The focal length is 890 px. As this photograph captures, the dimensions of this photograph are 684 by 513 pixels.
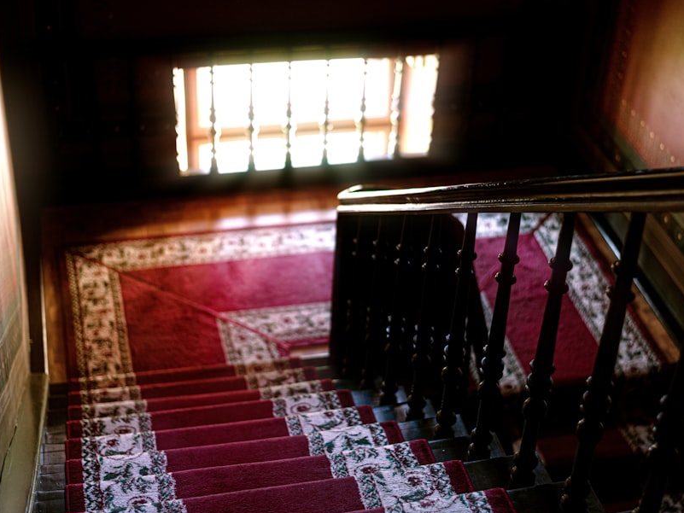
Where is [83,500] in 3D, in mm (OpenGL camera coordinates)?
(-622, -588, -2173)

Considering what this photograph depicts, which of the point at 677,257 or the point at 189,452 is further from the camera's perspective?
the point at 677,257

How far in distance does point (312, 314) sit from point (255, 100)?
355cm

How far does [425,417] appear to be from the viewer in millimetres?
2810

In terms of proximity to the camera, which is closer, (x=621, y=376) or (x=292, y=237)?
(x=621, y=376)

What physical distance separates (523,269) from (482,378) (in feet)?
10.2

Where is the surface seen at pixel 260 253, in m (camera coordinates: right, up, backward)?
(-0.48, 0.02, -5.32)

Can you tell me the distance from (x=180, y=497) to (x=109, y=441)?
0.71 metres

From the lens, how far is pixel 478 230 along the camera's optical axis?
5445 millimetres

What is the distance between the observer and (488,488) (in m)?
2.02

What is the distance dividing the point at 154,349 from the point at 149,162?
4.77 ft

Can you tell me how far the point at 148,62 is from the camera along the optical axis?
529 cm

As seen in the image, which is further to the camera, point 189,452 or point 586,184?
point 189,452

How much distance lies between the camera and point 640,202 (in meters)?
1.41

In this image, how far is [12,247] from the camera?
3.94 meters

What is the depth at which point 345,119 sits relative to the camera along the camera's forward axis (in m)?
7.63

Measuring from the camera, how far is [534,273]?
16.9 ft

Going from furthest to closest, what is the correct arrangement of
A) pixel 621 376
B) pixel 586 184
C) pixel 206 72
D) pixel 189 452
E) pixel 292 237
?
pixel 206 72 → pixel 292 237 → pixel 621 376 → pixel 189 452 → pixel 586 184

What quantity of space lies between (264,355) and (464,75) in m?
2.32

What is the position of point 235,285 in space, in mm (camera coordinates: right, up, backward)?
(-602, -164, -5072)

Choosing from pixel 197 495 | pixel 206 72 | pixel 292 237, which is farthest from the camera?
pixel 206 72

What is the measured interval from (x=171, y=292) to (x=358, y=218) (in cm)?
187

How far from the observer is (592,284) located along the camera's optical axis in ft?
16.8
